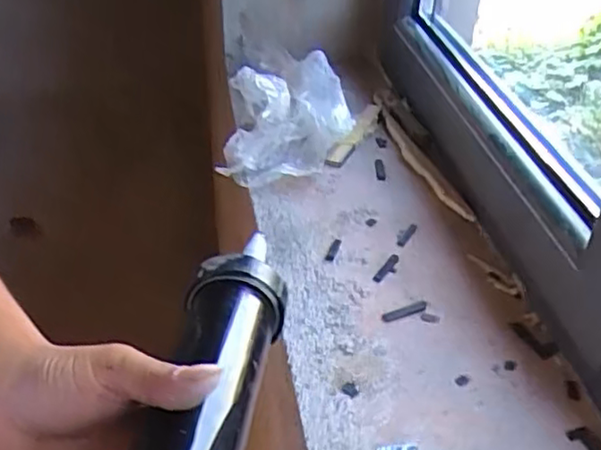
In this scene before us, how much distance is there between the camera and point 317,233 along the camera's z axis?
0.710 m

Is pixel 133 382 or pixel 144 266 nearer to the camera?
pixel 133 382

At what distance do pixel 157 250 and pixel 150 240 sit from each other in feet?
0.142

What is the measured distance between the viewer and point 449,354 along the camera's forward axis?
1.916ft

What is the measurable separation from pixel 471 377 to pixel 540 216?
147 millimetres

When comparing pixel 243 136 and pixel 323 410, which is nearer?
pixel 323 410

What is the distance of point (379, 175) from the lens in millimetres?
809

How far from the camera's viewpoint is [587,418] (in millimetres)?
528

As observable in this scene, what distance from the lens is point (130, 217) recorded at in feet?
6.879

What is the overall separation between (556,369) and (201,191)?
4.520 feet

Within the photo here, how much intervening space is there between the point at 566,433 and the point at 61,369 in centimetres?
38.3

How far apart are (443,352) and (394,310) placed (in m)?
0.060

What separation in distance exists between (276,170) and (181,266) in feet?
4.210

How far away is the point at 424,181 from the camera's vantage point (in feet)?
2.651

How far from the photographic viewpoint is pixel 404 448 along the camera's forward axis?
0.501 meters

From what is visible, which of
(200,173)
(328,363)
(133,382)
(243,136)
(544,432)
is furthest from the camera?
(200,173)

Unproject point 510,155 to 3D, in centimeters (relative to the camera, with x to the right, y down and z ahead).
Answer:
(20.9, -6.9, 67.0)

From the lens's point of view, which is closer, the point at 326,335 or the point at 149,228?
the point at 326,335

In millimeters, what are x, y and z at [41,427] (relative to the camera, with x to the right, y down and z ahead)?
(-126, 99, 327)

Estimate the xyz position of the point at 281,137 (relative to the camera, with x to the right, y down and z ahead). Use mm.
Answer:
(-23, -106, 813)

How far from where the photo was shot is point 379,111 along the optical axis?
35.78 inches

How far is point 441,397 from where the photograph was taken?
0.546 metres

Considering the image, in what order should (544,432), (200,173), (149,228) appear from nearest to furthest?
(544,432), (200,173), (149,228)
